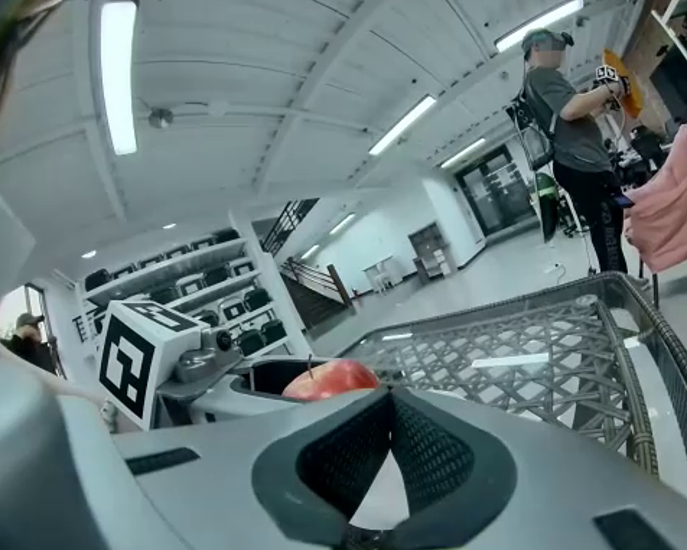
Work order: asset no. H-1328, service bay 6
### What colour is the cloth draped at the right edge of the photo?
The cloth at the right edge is pink.

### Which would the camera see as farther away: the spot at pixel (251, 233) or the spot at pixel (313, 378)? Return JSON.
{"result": "spot at pixel (251, 233)"}

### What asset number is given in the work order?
H-1328

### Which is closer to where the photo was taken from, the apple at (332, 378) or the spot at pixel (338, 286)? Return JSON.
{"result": "apple at (332, 378)"}

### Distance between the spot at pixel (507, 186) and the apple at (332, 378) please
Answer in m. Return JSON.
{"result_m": 6.02}

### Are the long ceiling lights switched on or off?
The long ceiling lights are switched on.

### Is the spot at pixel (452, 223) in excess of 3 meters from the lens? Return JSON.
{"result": true}

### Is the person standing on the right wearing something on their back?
Yes, the person on the right is wearing a backpack.

